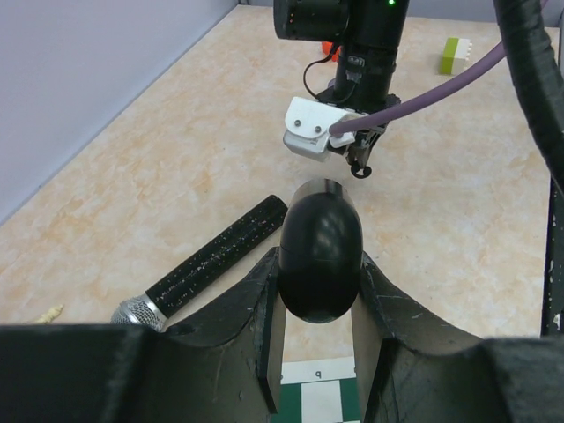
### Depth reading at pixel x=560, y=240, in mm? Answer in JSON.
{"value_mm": 403}

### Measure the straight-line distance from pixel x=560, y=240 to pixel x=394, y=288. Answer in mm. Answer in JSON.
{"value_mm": 418}

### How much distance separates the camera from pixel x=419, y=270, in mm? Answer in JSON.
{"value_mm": 416}

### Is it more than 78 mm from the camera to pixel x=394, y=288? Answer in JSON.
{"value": true}

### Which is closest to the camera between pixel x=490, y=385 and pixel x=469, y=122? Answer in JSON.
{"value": "pixel x=490, y=385"}

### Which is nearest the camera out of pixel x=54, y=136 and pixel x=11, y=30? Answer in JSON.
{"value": "pixel x=11, y=30"}

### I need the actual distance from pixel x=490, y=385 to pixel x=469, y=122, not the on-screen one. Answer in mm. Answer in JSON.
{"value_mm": 600}

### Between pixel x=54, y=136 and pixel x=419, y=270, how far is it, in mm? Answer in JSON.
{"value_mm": 614}

